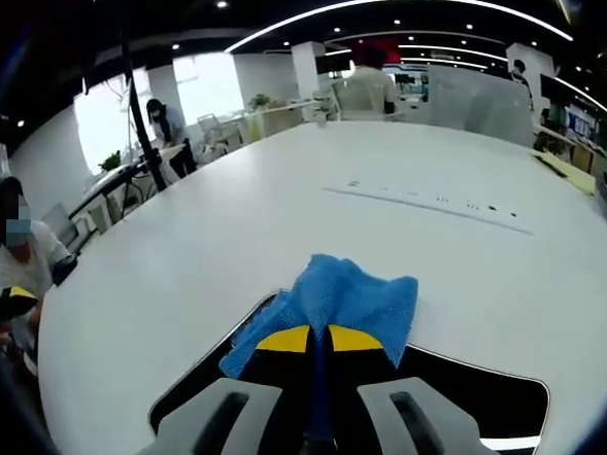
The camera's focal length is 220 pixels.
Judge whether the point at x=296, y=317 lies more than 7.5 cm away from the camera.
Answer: Yes.
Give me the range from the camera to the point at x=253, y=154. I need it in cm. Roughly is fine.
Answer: 57 cm.
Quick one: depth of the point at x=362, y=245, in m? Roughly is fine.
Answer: 0.20 m.
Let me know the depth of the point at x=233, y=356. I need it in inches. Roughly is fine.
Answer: 4 in.
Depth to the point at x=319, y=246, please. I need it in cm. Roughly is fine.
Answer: 21 cm.
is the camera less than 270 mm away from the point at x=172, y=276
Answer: Yes.
